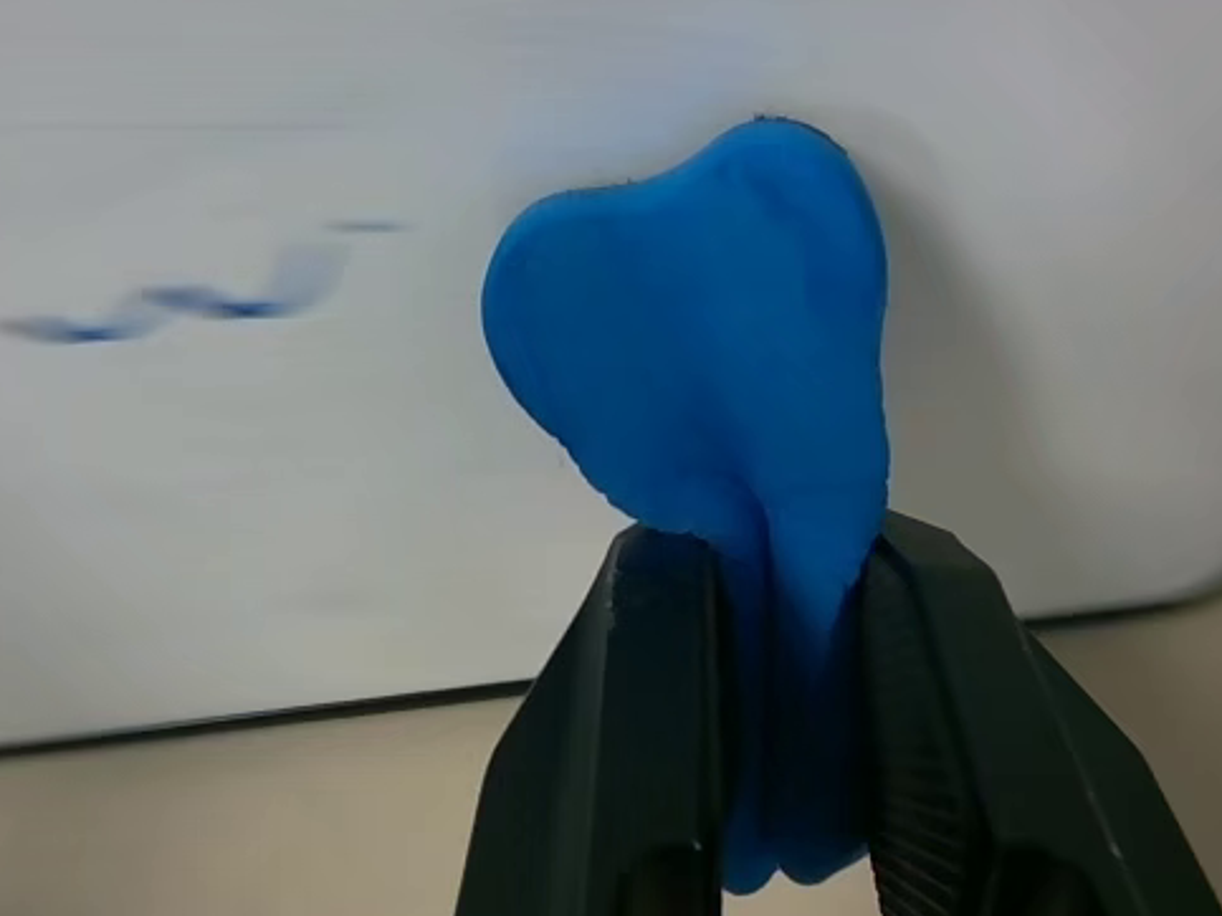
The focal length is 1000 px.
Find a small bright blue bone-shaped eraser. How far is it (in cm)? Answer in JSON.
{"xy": [681, 320], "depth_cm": 8.6}
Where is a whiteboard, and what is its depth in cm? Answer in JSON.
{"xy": [1099, 340], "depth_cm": 11.2}
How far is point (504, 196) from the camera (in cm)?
9.6
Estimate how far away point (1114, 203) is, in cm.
9.9
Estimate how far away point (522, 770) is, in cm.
6.5
